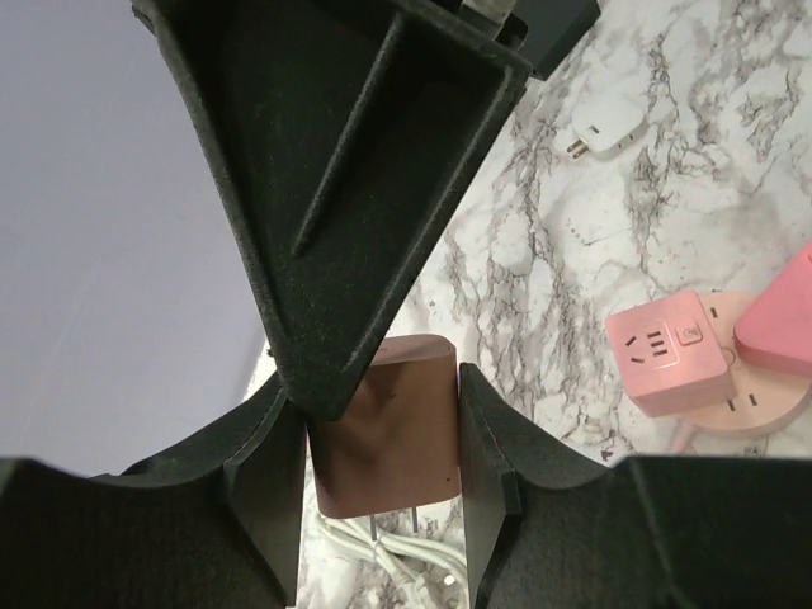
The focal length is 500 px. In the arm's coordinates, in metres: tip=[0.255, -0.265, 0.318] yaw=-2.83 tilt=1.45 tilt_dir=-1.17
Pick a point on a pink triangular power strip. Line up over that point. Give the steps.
Pink triangular power strip: pixel (774, 333)
Going straight down, the gripper lands at: (653, 511)
Error right in the image ≈ 0.108 m
Error up in the image ≈ 0.083 m
Image right, in the arm's axes = (cos(yaw), sin(yaw)) = (cos(-2.83), sin(-2.83)) = (-0.952, -0.307)
Image up, in the arm's axes = (-sin(yaw), cos(yaw)) = (0.307, -0.952)
Move = error right * image right + error up * image up = 0.108 * (-0.952, -0.307) + 0.083 * (0.307, -0.952) = (-0.077, -0.112) m
Target = tip + move = (0.255, -0.265) + (-0.077, -0.112) = (0.178, -0.377) m
Distance to move = sqrt((-0.077)^2 + (-0.112)^2) = 0.136 m
Lined up before the move (within 0.02 m)? 0.136 >= 0.02, so no
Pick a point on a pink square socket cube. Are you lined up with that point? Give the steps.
Pink square socket cube: pixel (673, 364)
Going straight down, the gripper lands at: (653, 511)
Error right in the image ≈ 0.051 m
Error up in the image ≈ 0.068 m
Image right, in the arm's axes = (cos(yaw), sin(yaw)) = (cos(-2.83), sin(-2.83)) = (-0.952, -0.307)
Image up, in the arm's axes = (-sin(yaw), cos(yaw)) = (0.307, -0.952)
Move = error right * image right + error up * image up = 0.051 * (-0.952, -0.307) + 0.068 * (0.307, -0.952) = (-0.028, -0.080) m
Target = tip + move = (0.255, -0.265) + (-0.028, -0.080) = (0.227, -0.345) m
Distance to move = sqrt((-0.028)^2 + (-0.080)^2) = 0.085 m
Lined up (within 0.02 m)? 0.085 >= 0.02, so no
